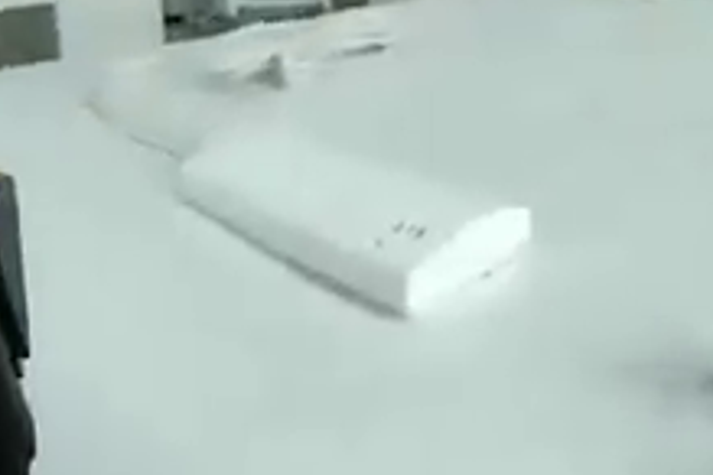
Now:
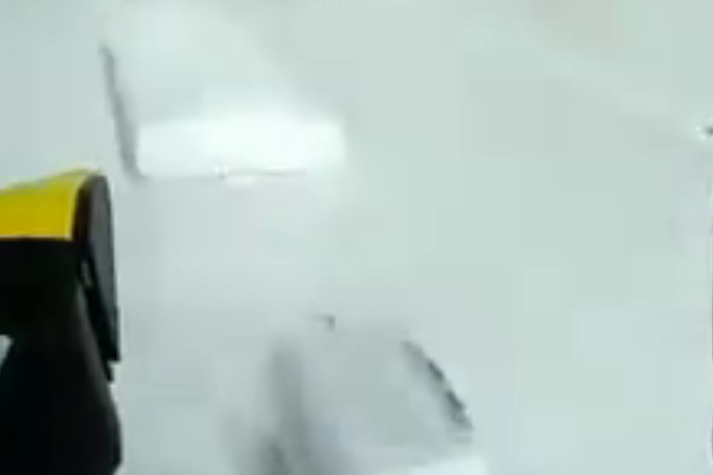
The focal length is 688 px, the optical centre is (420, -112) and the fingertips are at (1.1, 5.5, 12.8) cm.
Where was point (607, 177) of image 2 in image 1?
[694, 187]
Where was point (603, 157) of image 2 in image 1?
[677, 175]
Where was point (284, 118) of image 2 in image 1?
[479, 218]
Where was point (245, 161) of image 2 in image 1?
[477, 268]
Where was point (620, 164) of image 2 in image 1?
[692, 176]
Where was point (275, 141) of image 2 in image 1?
[494, 243]
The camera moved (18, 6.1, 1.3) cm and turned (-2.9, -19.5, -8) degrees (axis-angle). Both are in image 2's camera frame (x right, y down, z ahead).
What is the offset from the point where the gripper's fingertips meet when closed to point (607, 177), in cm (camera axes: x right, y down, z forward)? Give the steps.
Match in image 1: (694, 187)
Lens distortion: too large to triangulate
Estimated depth ≈ 30.9 cm
Right of the camera ≈ 9.2 cm
Down from the camera ≈ 14.3 cm
From the fingertips = (right, down, depth) - fingertips = (9.2, 14.3, 30.9) - (1.1, 5.5, 12.8) = (8.1, 8.8, 18.1) cm
Would the fingertips close on that exact spot? no
